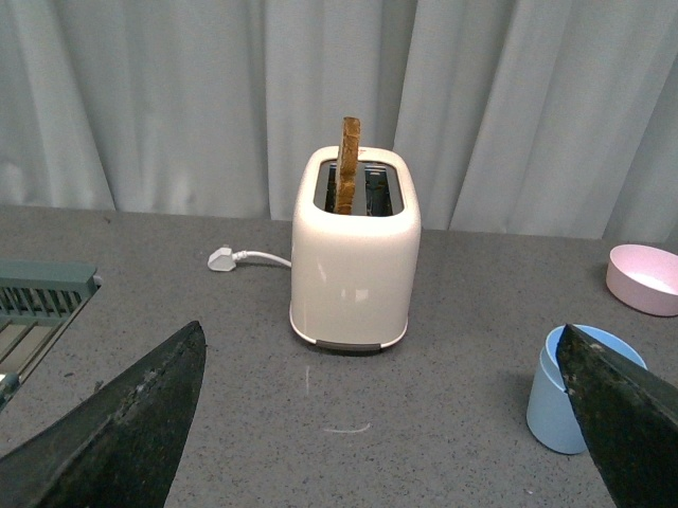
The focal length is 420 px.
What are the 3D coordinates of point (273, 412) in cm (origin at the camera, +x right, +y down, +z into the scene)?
(-6.2, 14.6, 40.7)

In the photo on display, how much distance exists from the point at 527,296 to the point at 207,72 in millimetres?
555

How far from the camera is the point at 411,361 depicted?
18.53 inches

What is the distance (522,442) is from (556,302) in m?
0.249

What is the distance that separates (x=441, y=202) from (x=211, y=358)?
1.454 feet

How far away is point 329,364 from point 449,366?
0.434ft

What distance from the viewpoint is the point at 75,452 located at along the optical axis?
0.199ft

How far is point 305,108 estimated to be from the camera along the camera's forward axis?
0.625m

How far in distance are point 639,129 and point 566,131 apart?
0.342 feet

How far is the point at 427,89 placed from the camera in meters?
0.598

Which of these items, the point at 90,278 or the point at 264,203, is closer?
the point at 90,278

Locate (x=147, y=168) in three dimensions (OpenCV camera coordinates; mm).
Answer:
(-317, -152, 699)

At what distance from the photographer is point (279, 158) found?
0.669 metres

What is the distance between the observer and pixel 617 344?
1.184ft

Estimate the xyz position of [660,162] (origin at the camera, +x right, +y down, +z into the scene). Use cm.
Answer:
(50.5, -15.4, 65.6)

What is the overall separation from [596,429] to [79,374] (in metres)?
0.481

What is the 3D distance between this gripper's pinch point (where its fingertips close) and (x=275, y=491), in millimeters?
303

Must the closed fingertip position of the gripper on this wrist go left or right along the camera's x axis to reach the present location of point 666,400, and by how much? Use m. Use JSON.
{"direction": "right", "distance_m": 0.047}

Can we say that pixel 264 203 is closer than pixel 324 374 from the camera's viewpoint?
No

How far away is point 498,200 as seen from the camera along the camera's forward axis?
26.83 inches

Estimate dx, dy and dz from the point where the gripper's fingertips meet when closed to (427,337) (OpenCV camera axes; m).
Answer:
(0.096, 0.073, 0.403)

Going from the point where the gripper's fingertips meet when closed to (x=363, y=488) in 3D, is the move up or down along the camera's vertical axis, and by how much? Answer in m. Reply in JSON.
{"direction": "down", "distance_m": 0.172}

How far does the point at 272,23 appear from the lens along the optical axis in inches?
22.13

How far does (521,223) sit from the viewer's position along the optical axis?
0.714m

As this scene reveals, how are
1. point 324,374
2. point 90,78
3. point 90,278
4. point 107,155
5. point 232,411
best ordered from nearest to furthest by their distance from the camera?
1. point 232,411
2. point 324,374
3. point 90,278
4. point 90,78
5. point 107,155

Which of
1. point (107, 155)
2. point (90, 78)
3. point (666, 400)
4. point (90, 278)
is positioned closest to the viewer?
point (666, 400)

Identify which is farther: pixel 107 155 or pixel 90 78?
pixel 107 155
